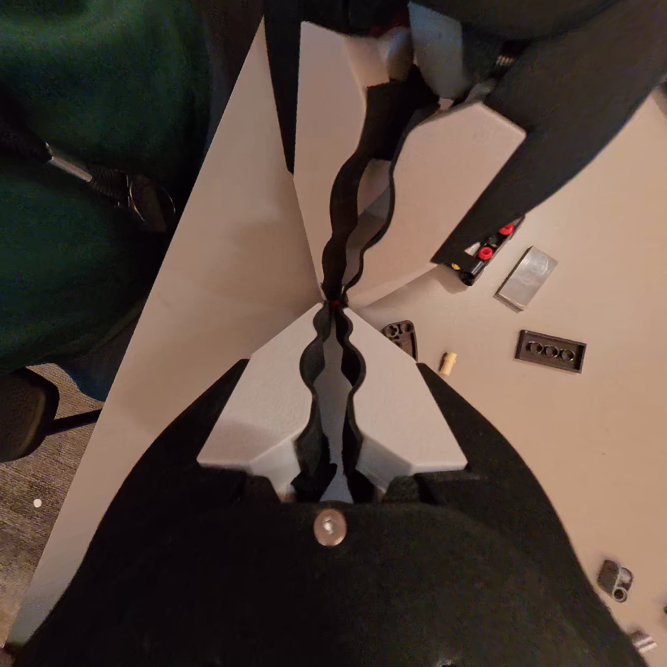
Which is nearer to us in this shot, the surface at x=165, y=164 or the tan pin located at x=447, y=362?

The tan pin located at x=447, y=362

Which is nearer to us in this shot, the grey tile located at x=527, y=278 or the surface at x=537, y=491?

The surface at x=537, y=491

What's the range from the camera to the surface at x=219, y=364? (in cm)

15.8 cm

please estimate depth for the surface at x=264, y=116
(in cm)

16.5 cm

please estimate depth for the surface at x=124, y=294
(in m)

0.201 m

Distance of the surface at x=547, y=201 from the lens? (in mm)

153 mm

